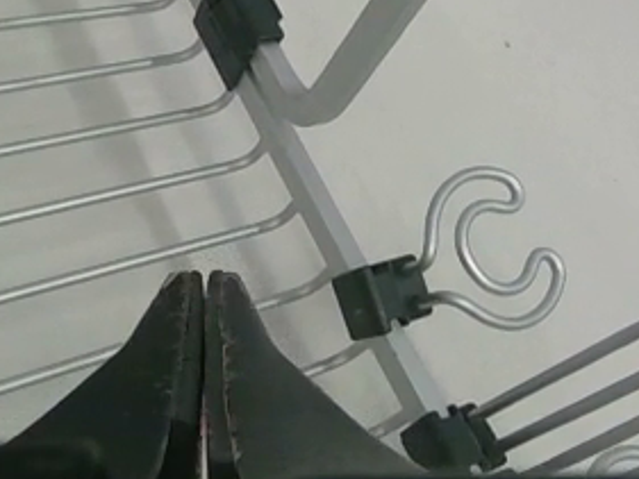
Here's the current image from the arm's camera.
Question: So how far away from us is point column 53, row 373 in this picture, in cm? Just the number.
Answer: 27.4

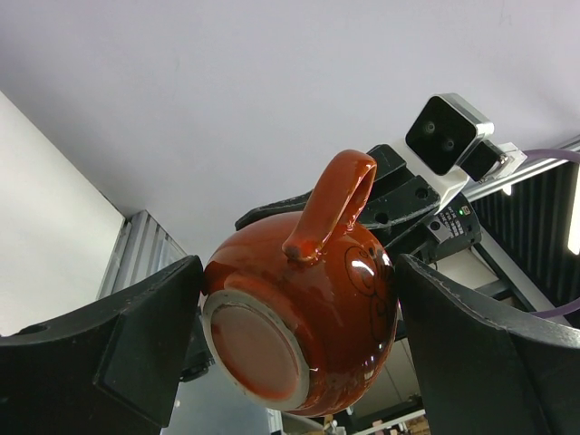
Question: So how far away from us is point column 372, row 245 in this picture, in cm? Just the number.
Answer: 14.0

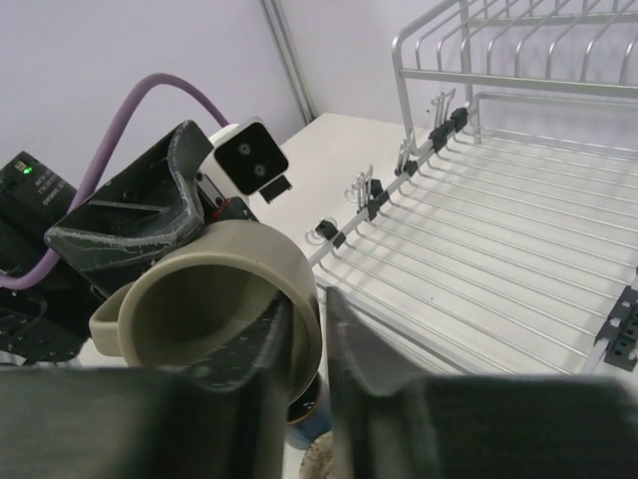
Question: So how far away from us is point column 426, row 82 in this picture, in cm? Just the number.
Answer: 68.2

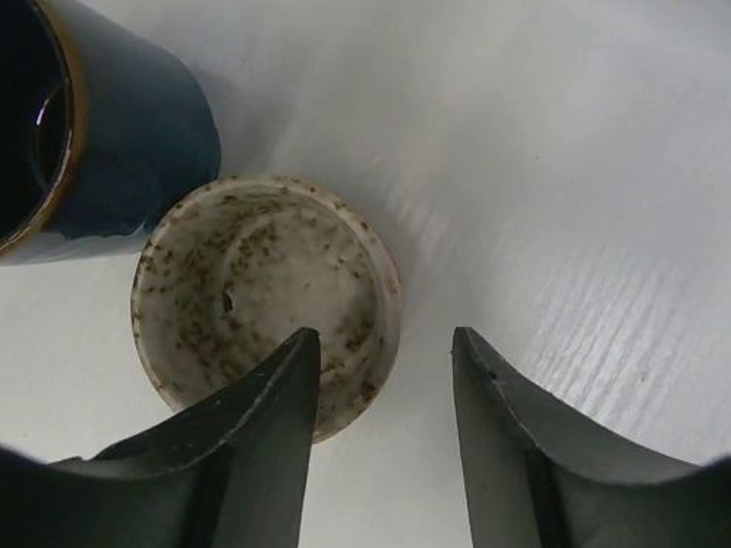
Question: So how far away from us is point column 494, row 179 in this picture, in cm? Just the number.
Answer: 17.4

